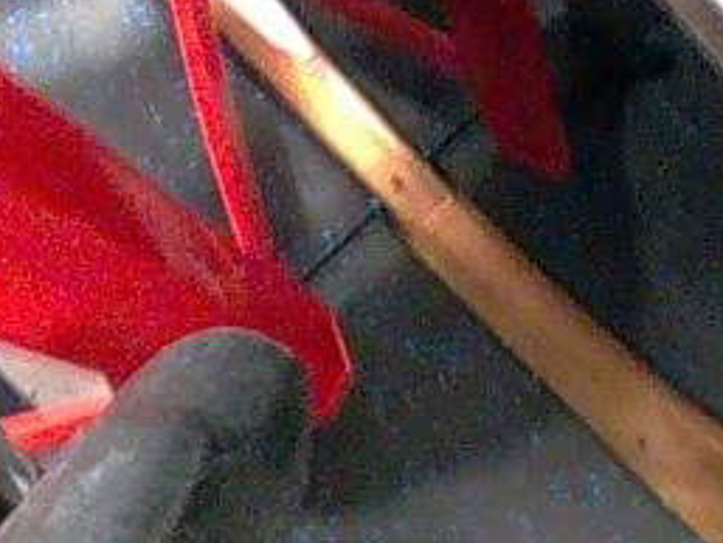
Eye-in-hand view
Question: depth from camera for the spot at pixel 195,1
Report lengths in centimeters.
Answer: 65.7

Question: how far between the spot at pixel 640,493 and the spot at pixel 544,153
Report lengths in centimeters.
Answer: 21.1

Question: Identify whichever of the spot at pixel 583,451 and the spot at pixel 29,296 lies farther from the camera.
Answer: spot at pixel 583,451

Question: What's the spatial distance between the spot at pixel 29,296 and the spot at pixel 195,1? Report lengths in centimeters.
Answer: 30.9

